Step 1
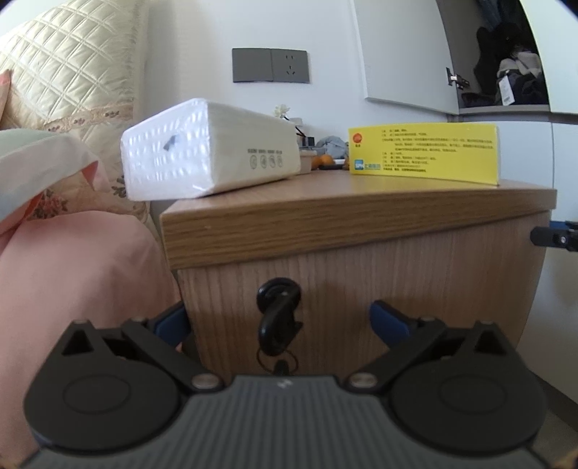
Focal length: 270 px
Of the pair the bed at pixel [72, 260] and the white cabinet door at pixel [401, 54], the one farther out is the white cabinet door.
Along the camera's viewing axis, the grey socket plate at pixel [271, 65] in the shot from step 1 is 501 mm out.
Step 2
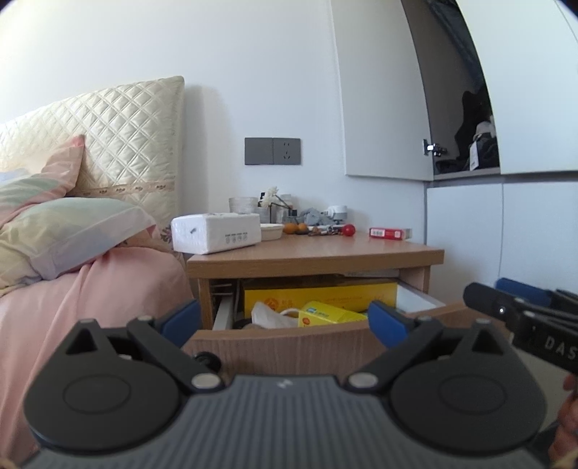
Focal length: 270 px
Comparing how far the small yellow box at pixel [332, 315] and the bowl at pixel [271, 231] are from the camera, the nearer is the small yellow box.
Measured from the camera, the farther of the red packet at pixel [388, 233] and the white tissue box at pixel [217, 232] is the red packet.
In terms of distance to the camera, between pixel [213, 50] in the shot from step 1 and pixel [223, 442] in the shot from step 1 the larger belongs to pixel [213, 50] in the shot from step 1.
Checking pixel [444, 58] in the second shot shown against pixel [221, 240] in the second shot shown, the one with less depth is pixel [221, 240] in the second shot shown.
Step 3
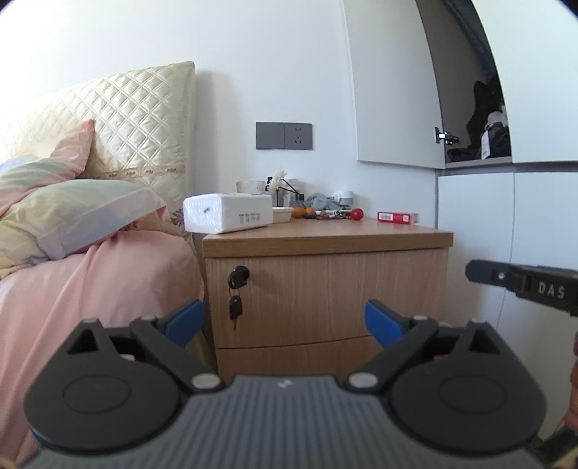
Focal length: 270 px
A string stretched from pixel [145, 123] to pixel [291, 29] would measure 591 mm.
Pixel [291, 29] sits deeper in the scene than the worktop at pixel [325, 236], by 356 mm.
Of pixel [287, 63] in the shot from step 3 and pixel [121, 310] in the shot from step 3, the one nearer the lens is pixel [121, 310] in the shot from step 3.
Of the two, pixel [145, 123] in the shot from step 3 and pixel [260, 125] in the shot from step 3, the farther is pixel [260, 125] in the shot from step 3.
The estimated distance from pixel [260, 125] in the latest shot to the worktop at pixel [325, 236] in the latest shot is 550 mm.
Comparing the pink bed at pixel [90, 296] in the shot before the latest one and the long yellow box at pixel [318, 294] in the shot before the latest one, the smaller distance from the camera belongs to the pink bed.
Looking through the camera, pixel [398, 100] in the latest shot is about 775 mm away.
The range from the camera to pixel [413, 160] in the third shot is 817 mm.
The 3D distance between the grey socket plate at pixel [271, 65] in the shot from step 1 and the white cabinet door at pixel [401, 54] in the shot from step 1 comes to 369 mm.
